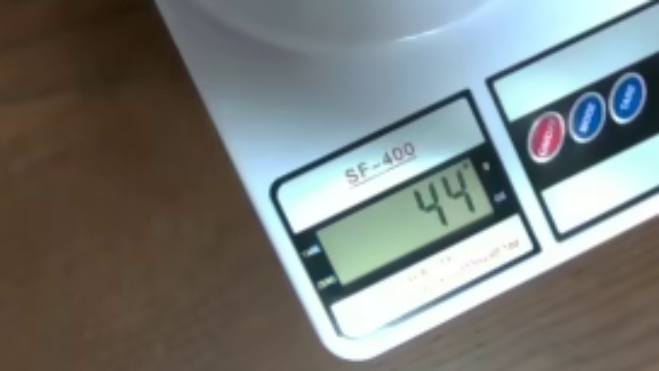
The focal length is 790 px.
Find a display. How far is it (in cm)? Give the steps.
Pixel: (439, 202)
Endpoints: (331, 258), (480, 183)
Apparent size = sqrt((480 - 331)^2 + (258 - 183)^2) = 167 px
True size: about 5.1 cm
Depth = focal length * true size / apparent size = 790 * 5.1 / 167 = 24.1 cm
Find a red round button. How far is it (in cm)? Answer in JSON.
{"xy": [546, 134], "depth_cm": 24.3}
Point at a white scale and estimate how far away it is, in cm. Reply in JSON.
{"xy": [461, 76], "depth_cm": 23.9}
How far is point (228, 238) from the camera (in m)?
0.254
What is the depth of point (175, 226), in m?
0.253
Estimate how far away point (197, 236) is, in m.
0.254
